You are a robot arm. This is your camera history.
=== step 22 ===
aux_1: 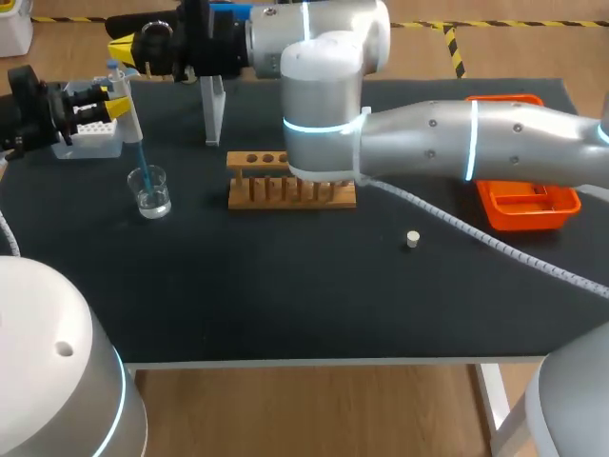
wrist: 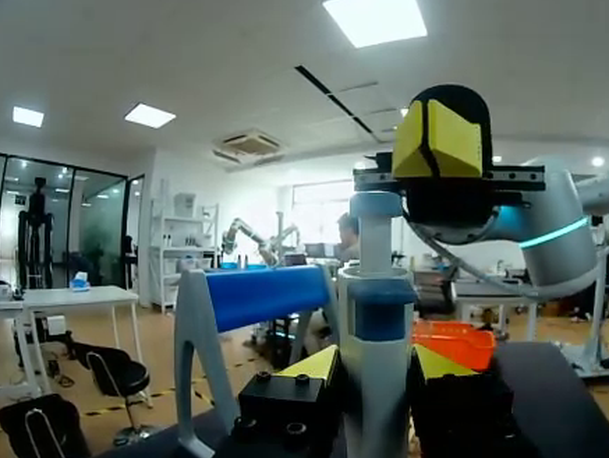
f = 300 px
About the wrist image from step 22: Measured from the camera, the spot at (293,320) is 2.9 meters away.
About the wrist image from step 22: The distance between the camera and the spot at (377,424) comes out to 0.1 meters.
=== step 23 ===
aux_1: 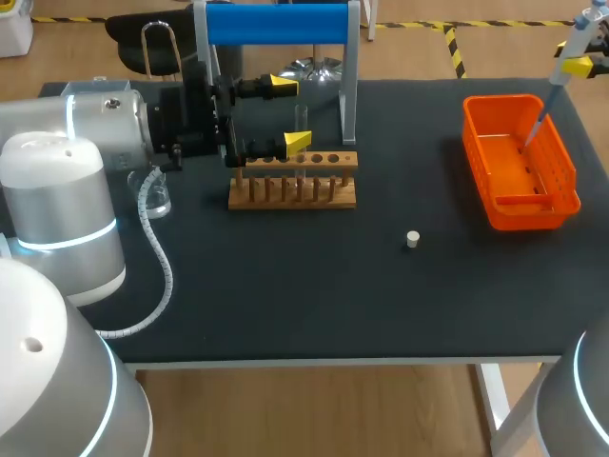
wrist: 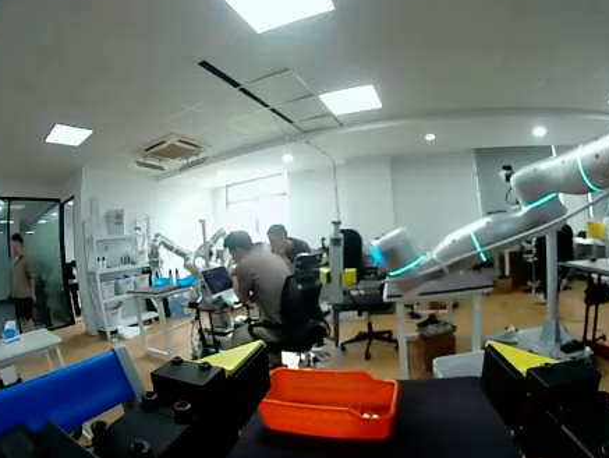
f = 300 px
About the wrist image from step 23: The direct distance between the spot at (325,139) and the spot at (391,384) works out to 4.0 meters.
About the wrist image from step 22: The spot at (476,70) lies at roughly 2.0 meters from the camera.
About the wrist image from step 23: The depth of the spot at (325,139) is 4.2 meters.
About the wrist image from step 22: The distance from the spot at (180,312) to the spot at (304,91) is 2.9 meters.
